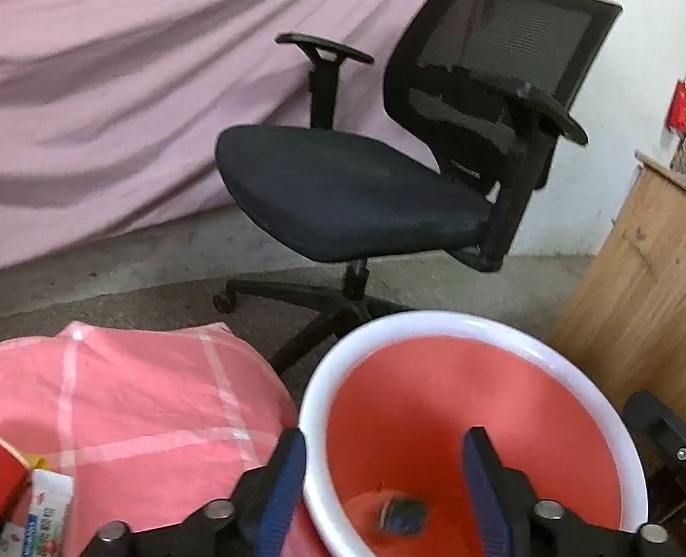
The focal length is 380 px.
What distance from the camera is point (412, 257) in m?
1.443

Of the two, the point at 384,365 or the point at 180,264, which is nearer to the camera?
the point at 384,365

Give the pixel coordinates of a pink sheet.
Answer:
(103, 81)

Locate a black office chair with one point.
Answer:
[379,192]

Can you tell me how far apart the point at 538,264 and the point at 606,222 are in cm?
82.3

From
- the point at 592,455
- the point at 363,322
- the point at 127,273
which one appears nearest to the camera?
the point at 592,455

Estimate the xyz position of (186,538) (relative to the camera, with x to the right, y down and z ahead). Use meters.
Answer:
(-0.034, 0.051, 0.059)

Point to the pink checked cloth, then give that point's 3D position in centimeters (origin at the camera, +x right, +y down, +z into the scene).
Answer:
(134,407), at (-12.4, 6.9, 18.6)

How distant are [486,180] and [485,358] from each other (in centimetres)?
51.1

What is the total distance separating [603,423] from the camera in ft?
0.842

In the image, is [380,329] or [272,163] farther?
[272,163]

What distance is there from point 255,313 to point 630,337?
89.9 centimetres

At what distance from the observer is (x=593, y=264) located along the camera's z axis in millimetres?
616

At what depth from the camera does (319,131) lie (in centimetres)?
76.2

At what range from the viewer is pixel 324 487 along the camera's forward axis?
181 millimetres

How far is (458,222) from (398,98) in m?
0.474

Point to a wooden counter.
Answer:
[674,272]

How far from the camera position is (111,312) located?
91.6cm

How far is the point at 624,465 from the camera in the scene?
0.708 ft

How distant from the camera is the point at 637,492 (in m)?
0.189

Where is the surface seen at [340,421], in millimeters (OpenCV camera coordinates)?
(-3, 101, 253)

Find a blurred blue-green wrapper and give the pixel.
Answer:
(402, 514)
